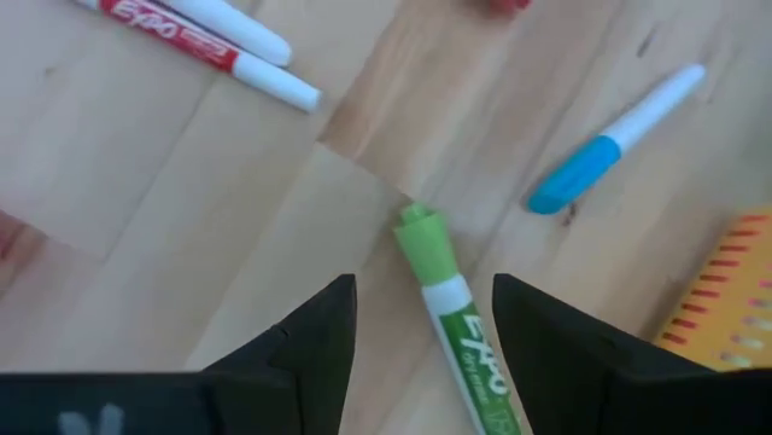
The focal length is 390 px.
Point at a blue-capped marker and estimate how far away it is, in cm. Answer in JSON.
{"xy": [609, 139], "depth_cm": 14.9}
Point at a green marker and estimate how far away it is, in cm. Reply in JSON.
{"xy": [449, 303], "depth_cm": 13.9}
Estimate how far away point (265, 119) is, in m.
0.146
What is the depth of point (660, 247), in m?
0.164
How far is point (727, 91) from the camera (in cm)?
16.6
